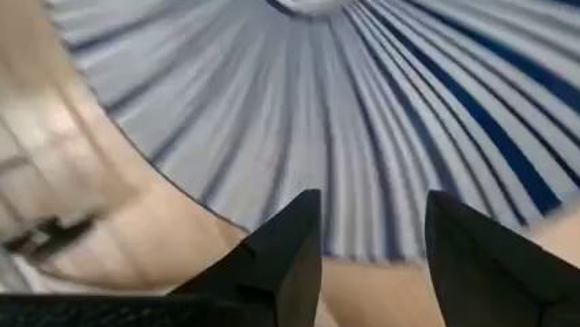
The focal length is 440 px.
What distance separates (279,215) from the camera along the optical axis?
3.54 inches

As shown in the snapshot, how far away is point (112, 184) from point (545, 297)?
269 millimetres

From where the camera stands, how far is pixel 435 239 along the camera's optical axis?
3.59 inches

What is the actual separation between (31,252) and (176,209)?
0.174 metres

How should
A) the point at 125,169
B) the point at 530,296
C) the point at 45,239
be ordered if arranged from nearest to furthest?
the point at 530,296
the point at 125,169
the point at 45,239

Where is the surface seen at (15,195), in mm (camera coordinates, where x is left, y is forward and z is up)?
(208, 350, -24)

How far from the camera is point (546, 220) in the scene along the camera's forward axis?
0.536 ft

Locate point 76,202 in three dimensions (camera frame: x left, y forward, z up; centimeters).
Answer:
(14.5, 31.3, -2.6)

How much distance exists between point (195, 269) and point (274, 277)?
0.752ft

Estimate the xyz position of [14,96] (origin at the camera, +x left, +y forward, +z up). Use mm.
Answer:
(176, 291, 44)

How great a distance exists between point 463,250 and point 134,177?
9.04 inches

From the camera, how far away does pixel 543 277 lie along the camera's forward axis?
0.062m

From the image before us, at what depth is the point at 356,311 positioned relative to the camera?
0.234m

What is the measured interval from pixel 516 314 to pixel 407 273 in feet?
0.506

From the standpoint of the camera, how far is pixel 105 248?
32.3 centimetres

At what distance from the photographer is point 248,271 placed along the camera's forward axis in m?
0.067

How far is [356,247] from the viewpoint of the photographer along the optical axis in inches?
8.36

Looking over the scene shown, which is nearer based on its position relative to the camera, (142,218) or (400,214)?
(400,214)

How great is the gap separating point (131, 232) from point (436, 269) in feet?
0.808

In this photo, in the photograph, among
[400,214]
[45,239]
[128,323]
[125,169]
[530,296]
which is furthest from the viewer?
[45,239]

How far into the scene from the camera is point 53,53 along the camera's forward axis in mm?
253

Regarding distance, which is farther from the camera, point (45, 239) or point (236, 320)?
point (45, 239)
